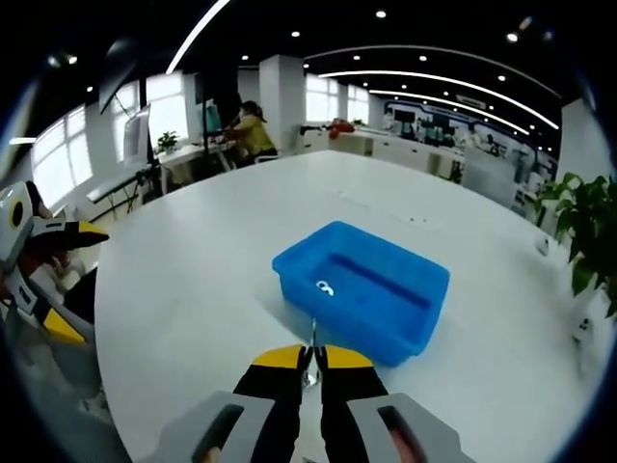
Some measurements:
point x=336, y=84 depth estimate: 462.1 centimetres
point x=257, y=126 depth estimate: 179.4 centimetres
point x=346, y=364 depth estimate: 8.0 centimetres
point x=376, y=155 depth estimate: 246.7 centimetres
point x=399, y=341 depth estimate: 13.5 centimetres
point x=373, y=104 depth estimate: 496.1 centimetres
